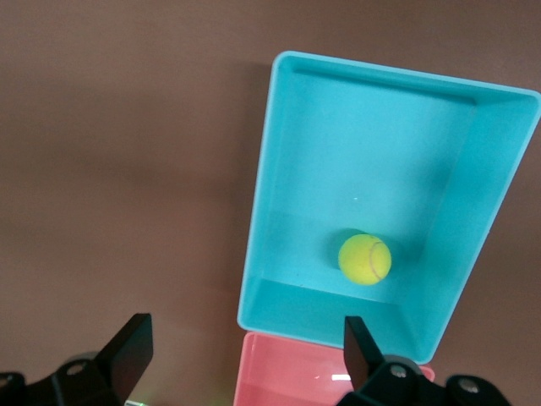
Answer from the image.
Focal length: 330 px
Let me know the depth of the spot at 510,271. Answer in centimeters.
43.3 centimeters.
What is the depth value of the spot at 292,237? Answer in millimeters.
452 millimeters.
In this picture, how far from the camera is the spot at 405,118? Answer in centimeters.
37.9 centimeters.
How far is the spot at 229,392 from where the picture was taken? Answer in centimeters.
57.4 centimeters.
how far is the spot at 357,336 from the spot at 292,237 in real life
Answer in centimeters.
32.4 centimeters.
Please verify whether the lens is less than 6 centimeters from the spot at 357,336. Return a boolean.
False
